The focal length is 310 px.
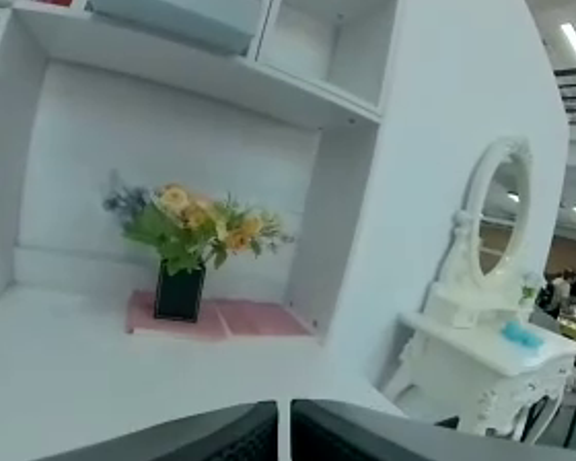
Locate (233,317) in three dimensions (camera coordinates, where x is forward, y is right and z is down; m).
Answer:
(0.662, -0.121, 0.194)

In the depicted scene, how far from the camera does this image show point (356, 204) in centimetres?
65.4

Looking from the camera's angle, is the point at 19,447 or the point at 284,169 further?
the point at 284,169

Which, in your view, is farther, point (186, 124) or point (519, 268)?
point (519, 268)

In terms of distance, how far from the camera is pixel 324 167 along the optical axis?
0.783 metres

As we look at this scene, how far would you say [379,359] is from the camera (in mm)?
1120

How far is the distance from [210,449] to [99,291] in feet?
2.253

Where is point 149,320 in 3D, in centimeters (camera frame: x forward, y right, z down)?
(54.2, -26.4, 16.8)

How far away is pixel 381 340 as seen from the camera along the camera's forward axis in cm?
110.4

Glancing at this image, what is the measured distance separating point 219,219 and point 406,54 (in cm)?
88.4

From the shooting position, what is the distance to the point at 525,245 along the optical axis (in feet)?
4.687

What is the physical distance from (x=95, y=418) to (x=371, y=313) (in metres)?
0.926

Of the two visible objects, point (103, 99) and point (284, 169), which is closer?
point (103, 99)

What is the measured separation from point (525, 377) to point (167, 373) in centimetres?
108.9

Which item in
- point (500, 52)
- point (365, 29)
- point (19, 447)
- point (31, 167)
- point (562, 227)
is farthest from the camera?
point (562, 227)

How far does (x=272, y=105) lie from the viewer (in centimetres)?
67.2

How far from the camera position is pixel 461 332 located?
1.010m

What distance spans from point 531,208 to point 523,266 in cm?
31.6

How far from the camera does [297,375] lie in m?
0.511

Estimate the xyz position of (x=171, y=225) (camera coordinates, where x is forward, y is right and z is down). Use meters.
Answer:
(0.501, -0.194, -0.010)

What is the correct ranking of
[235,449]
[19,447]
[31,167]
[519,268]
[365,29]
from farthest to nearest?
[519,268] > [365,29] > [31,167] > [19,447] > [235,449]

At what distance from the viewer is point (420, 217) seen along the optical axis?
1080 mm

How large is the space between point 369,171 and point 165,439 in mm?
629
